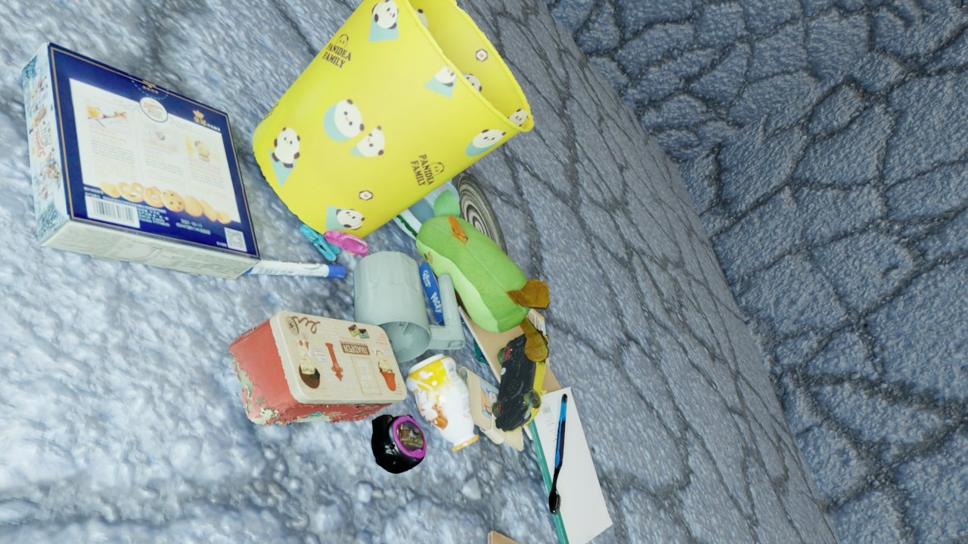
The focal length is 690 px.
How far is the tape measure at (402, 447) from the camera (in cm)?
71.9
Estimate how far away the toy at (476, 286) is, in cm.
87.7
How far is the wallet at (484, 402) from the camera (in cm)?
91.1
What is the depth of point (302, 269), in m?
0.731
